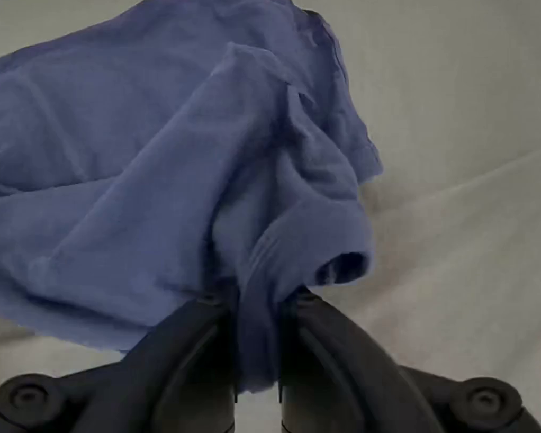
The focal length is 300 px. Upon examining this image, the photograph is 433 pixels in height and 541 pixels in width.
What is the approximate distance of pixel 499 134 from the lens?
194 mm

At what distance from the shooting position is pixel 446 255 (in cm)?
17.6

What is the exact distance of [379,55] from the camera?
23.4cm

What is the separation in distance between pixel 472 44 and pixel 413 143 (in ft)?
0.521

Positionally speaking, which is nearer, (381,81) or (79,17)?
(381,81)

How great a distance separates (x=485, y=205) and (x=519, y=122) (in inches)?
3.75

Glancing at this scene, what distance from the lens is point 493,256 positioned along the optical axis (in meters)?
0.170

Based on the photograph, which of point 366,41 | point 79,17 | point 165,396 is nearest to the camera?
point 165,396

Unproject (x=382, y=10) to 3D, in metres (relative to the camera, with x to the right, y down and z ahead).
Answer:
(0.126, -0.217, 0.257)

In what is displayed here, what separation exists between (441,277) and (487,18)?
0.309 m

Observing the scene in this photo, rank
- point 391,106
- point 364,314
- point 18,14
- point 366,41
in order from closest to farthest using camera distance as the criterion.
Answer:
point 364,314 < point 391,106 < point 366,41 < point 18,14

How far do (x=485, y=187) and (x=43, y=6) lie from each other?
755mm

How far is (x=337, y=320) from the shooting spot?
0.084 metres

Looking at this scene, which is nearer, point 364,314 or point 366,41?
point 364,314

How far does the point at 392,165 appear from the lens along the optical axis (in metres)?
0.199

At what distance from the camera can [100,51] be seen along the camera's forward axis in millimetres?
227

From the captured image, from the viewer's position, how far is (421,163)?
0.645ft

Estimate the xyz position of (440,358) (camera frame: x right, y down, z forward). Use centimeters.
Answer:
(10.3, 9.3, 15.8)

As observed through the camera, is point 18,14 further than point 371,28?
Yes

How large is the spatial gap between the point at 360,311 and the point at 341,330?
10.4 centimetres

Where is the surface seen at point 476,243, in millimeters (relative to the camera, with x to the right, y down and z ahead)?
(138, 25, 175)

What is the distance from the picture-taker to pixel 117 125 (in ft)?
0.676

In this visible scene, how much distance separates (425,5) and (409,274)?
0.299 metres
